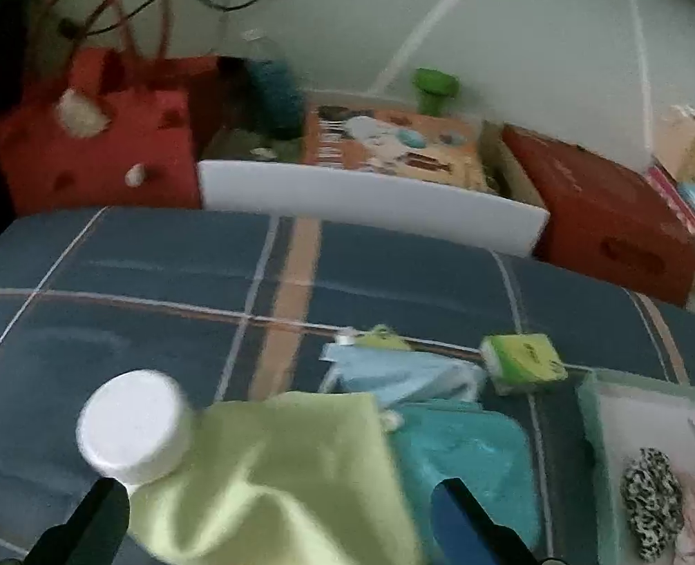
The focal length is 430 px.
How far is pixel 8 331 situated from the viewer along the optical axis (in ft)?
0.906

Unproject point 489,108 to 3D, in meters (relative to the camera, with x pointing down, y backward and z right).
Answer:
(-0.322, -0.695, 0.262)

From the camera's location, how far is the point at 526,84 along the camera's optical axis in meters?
0.659

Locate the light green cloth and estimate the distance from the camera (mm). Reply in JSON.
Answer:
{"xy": [300, 503], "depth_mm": 144}

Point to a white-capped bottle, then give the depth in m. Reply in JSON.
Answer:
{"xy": [134, 423], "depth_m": 0.151}

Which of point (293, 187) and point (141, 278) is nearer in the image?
point (141, 278)

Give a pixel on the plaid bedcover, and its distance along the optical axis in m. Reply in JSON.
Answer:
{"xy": [141, 309], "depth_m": 0.316}

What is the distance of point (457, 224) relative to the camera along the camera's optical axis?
48.3cm

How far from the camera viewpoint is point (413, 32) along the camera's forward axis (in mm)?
618

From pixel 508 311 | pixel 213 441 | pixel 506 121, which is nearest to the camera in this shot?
pixel 213 441

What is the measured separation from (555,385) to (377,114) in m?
0.434

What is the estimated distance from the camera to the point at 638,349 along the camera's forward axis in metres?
0.385

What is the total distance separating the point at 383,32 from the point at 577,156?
384 mm

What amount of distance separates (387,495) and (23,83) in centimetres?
58.2

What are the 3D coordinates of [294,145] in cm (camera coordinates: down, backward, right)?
(-18.5, -54.5, -6.4)

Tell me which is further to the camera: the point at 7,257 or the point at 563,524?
the point at 7,257

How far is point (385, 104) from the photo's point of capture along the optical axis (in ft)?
2.299

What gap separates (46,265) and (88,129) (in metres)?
0.185

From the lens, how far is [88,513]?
0.232 feet

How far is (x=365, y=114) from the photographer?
578mm
